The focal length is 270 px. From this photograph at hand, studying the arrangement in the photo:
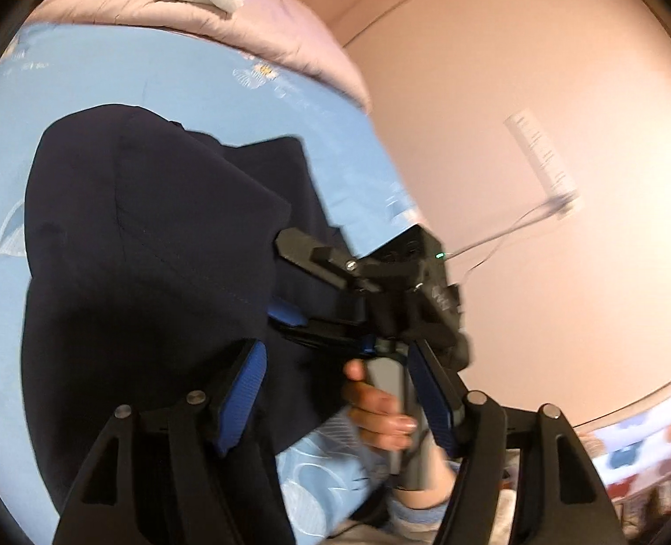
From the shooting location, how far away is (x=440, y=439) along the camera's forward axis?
7.0cm

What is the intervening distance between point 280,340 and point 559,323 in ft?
3.421

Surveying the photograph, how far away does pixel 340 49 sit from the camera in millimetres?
687

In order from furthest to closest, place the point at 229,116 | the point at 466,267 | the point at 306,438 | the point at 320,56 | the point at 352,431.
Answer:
the point at 466,267 > the point at 320,56 > the point at 229,116 > the point at 352,431 > the point at 306,438

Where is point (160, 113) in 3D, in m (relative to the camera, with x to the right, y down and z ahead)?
(-0.229, -0.209, 0.256)

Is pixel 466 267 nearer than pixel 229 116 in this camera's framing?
No

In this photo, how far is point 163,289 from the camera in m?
0.110

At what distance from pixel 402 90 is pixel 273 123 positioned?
0.920 m

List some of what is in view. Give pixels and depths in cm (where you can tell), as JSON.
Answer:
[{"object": "pink quilt", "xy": [295, 44], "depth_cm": 49.4}, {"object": "power strip", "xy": [542, 159], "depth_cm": 72.2}, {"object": "light blue bedsheet", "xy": [118, 70]}, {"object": "dark navy garment", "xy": [154, 251]}]

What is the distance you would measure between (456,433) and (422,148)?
1155mm

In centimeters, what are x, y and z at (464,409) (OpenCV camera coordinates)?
(3.9, 4.1, 6.8)

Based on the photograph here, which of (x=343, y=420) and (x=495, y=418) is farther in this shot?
(x=343, y=420)

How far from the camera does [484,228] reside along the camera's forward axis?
36.26 inches

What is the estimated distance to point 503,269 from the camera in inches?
35.12

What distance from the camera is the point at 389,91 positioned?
1047 mm

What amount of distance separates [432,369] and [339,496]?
0.811 ft

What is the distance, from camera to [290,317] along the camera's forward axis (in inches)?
8.08

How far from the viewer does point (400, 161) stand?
1.087m
